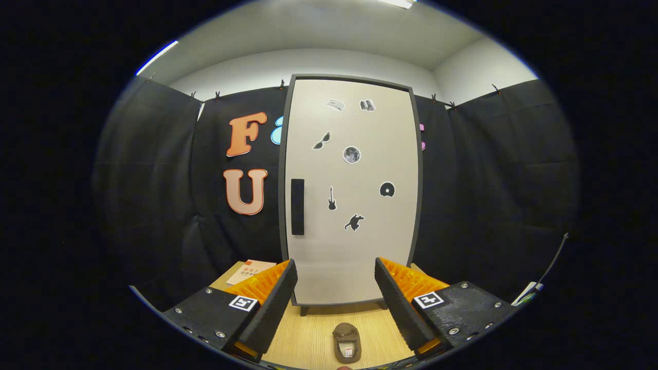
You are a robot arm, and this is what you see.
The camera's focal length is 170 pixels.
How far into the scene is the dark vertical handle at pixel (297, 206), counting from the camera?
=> It's roughly 14.5in from the lens.
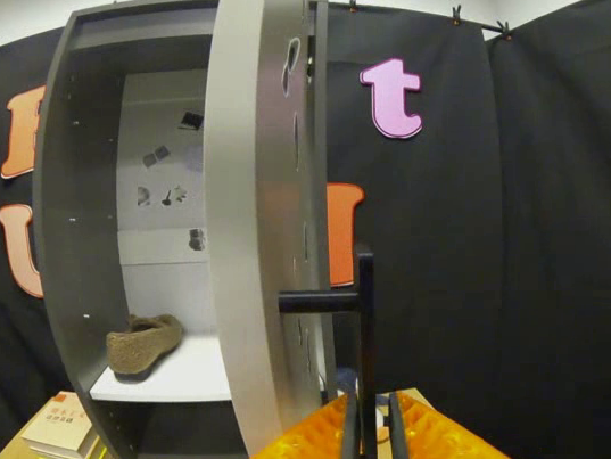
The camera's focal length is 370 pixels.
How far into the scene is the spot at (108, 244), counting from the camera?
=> It's roughly 8.6in from the lens.
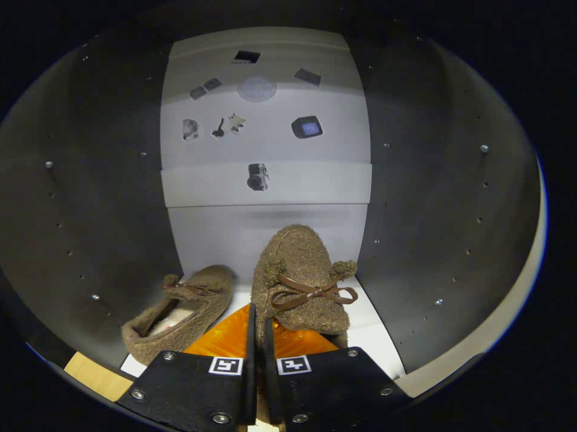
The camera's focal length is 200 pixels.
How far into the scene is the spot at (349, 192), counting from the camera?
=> It's roughly 12.1in from the lens.
